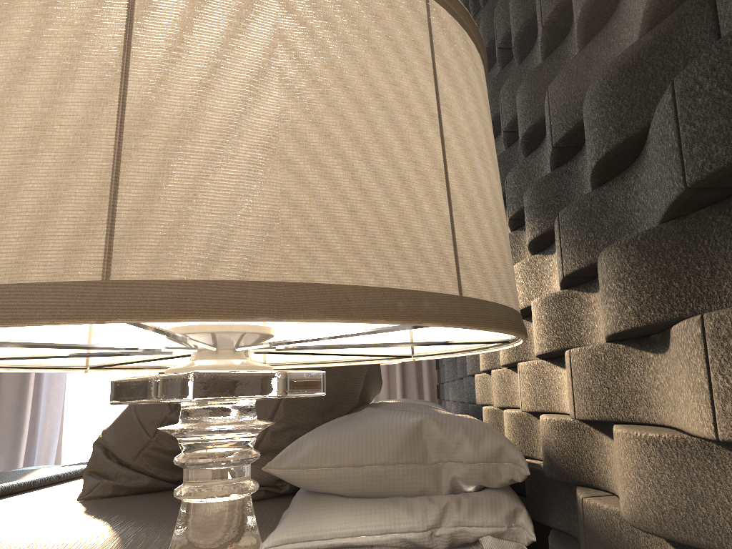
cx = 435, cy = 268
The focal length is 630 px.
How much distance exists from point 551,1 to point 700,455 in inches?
27.1

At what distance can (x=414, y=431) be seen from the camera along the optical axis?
46.2 inches

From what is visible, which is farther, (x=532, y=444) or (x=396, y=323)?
(x=532, y=444)

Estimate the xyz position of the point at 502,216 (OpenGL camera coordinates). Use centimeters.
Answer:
(5, 4, -44)

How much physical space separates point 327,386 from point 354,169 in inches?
47.3

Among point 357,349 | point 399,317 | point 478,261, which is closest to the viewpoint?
point 399,317

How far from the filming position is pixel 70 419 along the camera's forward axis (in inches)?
158

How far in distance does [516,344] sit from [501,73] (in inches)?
44.7

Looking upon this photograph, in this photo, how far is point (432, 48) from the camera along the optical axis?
0.38 meters

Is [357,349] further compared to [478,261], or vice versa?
[357,349]

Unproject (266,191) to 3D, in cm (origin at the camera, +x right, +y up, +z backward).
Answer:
(-8, 4, -29)

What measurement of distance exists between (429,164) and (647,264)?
0.35 metres

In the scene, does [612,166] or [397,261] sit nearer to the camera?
[397,261]

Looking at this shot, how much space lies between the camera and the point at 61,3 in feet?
0.97

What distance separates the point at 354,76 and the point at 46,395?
14.5 feet

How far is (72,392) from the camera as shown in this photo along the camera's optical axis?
4056mm

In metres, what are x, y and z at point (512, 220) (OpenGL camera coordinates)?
(0.17, 0.10, -1.34)

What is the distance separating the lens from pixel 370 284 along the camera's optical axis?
30 cm

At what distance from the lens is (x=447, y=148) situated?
1.21ft

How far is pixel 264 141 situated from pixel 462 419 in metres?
1.01

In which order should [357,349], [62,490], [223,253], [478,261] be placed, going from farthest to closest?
[62,490] > [357,349] > [478,261] > [223,253]

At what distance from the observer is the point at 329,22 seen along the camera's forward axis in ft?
1.09

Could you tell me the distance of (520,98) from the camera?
1160mm
